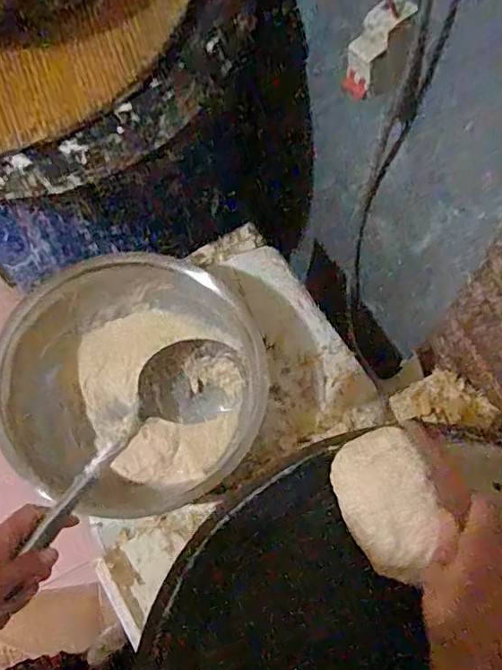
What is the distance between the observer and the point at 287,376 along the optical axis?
33.99 inches

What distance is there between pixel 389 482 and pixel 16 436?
0.613 m

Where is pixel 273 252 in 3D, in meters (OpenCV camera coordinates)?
(0.038, -0.120, 0.959)

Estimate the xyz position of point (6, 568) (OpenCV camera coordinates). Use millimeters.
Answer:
(-211, 201, 421)

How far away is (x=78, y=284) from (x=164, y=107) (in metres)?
0.260

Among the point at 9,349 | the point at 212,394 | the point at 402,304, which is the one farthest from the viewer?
the point at 402,304

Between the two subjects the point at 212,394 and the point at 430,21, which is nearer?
the point at 212,394

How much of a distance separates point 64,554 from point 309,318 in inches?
32.72

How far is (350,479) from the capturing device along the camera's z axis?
474 millimetres

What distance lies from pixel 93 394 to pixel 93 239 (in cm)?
29.0

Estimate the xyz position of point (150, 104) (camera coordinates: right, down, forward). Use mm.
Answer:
(-131, -277, 786)

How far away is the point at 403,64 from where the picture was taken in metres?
0.712

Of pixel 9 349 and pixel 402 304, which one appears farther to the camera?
pixel 402 304

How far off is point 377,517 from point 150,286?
547mm

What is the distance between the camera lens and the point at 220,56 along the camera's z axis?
846mm

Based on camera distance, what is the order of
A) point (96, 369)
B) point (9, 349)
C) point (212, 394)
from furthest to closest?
point (96, 369)
point (9, 349)
point (212, 394)

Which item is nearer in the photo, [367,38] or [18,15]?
[367,38]

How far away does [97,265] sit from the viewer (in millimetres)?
835

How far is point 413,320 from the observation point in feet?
3.082

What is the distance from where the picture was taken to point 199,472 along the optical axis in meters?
0.773

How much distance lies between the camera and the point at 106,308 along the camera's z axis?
2.853ft

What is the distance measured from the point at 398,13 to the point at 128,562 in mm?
732

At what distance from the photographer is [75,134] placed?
0.767 meters
